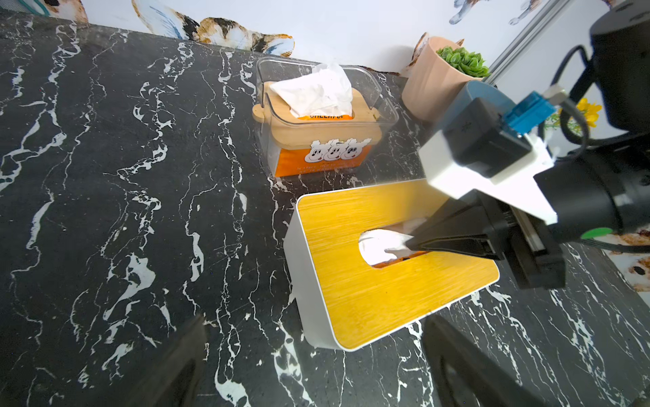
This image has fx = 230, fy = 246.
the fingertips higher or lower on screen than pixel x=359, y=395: higher
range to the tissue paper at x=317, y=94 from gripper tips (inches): 9.8
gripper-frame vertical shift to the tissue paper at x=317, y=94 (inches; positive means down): -2.7
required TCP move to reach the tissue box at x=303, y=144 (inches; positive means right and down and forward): [-0.7, -0.7, 8.5]
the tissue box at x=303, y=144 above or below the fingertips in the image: above
